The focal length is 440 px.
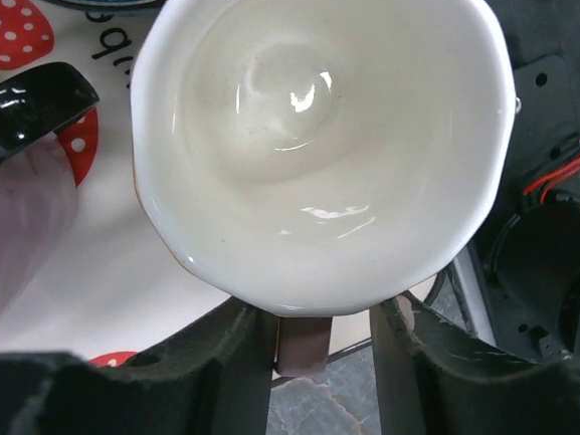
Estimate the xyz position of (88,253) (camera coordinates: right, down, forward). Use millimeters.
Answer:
(-94, 17, 213)

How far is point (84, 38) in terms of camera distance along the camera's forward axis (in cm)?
18.1

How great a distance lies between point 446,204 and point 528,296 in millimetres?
131

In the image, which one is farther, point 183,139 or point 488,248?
point 488,248

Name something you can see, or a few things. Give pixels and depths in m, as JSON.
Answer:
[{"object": "black handle", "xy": [22, 113], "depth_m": 0.120}]

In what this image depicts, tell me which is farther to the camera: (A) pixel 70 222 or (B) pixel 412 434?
(A) pixel 70 222

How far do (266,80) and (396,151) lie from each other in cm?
3.9

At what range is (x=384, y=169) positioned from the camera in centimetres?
11.3

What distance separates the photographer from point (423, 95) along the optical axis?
0.347ft

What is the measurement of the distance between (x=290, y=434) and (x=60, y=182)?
0.20 metres

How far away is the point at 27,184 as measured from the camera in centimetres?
14.8

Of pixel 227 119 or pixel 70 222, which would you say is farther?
pixel 70 222

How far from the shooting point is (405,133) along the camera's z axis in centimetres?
11.0

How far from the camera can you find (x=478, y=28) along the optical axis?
0.09m

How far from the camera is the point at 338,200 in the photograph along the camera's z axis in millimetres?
115

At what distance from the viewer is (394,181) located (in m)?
0.11

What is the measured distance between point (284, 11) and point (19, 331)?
20.4 centimetres

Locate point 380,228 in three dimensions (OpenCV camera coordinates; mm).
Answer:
(23, 3, 109)
